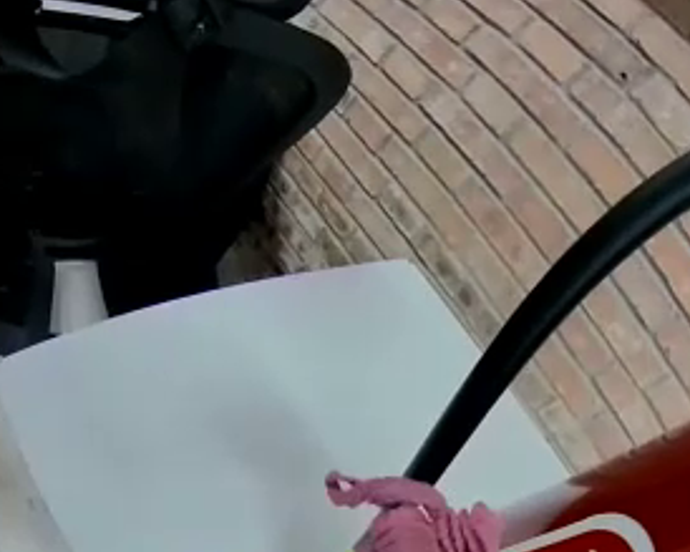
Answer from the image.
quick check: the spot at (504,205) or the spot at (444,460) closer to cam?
The spot at (444,460).
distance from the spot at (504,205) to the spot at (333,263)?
15.5in.
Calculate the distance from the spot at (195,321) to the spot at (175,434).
5.0in.
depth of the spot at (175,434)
12.8in.
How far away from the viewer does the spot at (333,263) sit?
34.1in.
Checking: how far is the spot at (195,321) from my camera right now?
16.5in.
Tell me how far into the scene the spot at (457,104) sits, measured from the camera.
25.1in.
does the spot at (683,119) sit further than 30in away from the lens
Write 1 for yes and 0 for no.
0
